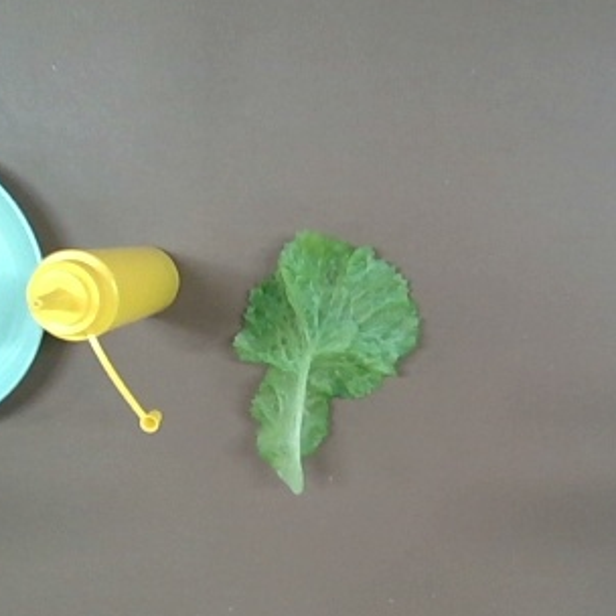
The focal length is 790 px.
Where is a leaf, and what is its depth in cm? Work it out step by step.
Position in the image: (333, 321)
Edges: (254, 418), (380, 259)
Size in pixels = √((380 - 254)² + (418 - 259)²) = 203 px
Real size ≈ 14.0 cm
Depth = focal length · real size / size in pixels = 790 · 14.0 / 203 = 54.5 cm
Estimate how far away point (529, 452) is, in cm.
56.2
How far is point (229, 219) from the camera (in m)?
0.53
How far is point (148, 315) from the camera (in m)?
0.50
